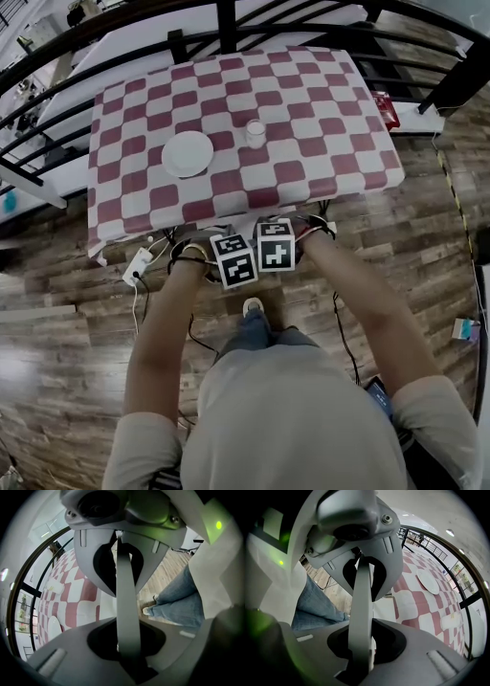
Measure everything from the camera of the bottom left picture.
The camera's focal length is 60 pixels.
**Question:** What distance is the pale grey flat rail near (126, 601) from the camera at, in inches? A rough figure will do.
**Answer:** 2in

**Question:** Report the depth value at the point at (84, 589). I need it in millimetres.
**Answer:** 171mm

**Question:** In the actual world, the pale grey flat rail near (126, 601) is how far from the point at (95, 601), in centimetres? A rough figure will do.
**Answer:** 16cm

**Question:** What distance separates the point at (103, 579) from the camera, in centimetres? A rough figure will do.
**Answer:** 9cm

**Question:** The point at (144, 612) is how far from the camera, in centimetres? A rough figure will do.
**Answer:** 78cm

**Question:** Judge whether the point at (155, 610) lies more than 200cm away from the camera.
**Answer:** no

